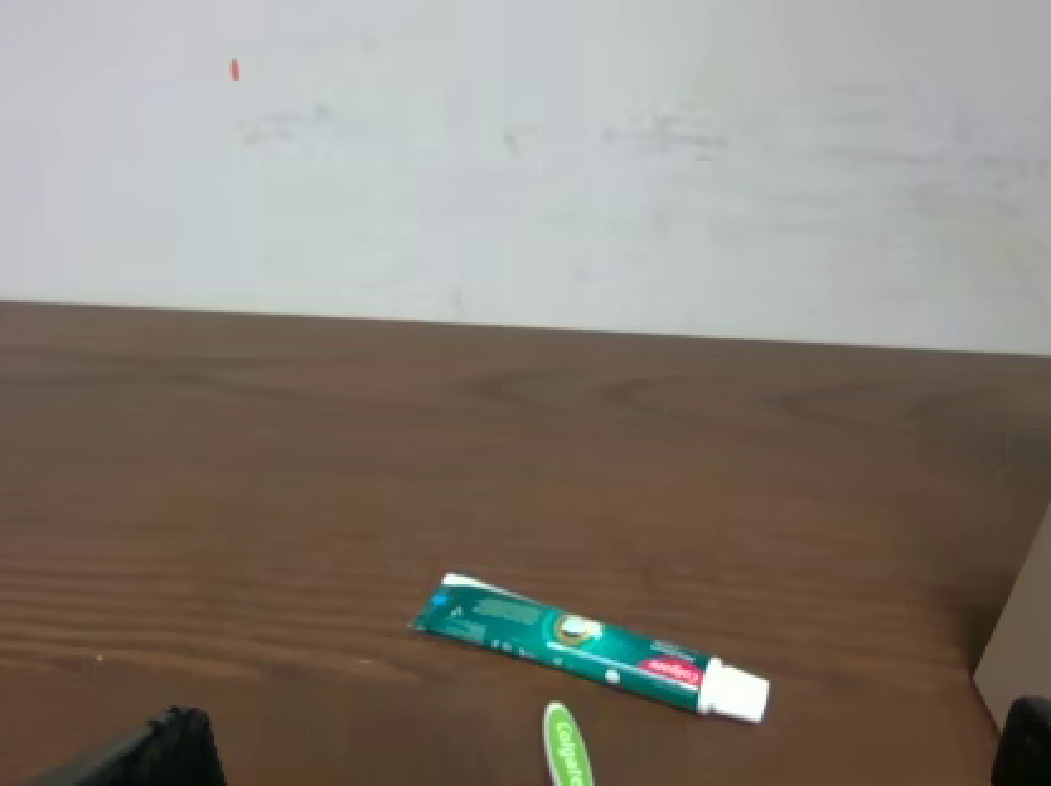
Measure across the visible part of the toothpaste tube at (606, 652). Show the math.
True size ≈ 14.0 cm
Endpoints: (432, 600), (766, 700)
Apparent size = √((766 - 432)² + (700 - 600)²) = 349 px
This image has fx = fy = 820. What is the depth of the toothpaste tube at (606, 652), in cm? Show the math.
Distance from the camera = focal length × true size / apparent size = 820 × 14.0 / 349 = 32.9 cm
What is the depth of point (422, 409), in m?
0.500
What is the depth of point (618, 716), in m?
0.309
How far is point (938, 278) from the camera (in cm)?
60.5
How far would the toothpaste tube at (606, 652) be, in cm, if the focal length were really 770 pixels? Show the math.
Distance from the camera = focal length × true size / apparent size = 770 × 14.0 / 349 = 30.9 cm
